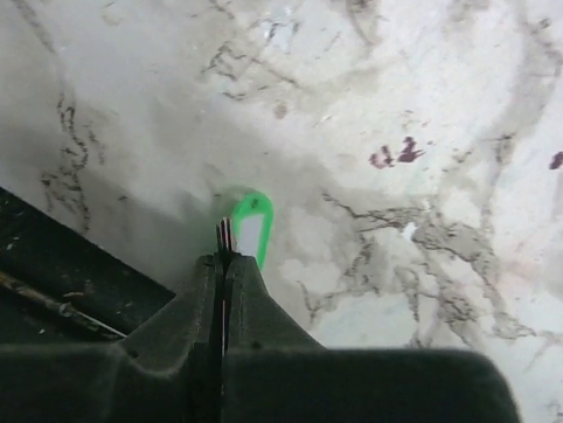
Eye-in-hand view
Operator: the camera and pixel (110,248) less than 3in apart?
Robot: Nope
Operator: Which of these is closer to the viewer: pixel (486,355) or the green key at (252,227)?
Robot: The green key at (252,227)
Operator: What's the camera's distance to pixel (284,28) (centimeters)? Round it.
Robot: About 14cm
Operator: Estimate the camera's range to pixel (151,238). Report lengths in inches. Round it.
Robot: About 6in
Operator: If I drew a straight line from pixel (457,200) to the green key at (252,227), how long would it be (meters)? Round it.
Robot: About 0.09m
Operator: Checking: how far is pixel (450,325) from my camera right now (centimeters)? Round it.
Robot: About 22cm
